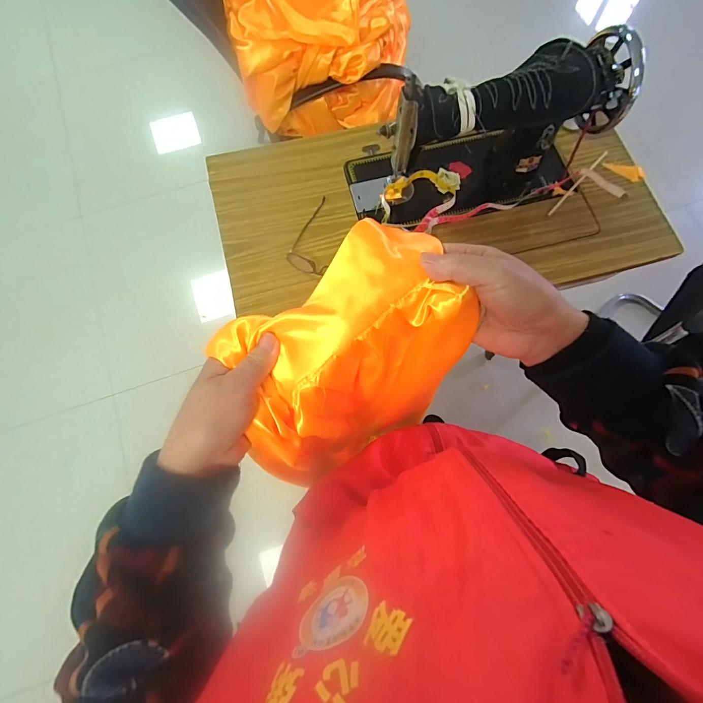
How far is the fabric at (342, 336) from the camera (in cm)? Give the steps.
Endpoints: (253, 461), (472, 290)
Physical size ≈ 23.2 cm
Size in the image = √((472 − 253)² + (461 − 290)²) = 278 px
Focal length ≈ 380 px
Distance from the camera = focal length × physical size ÷ size in the image = 380 × 23.2 ÷ 278 = 31.7 cm
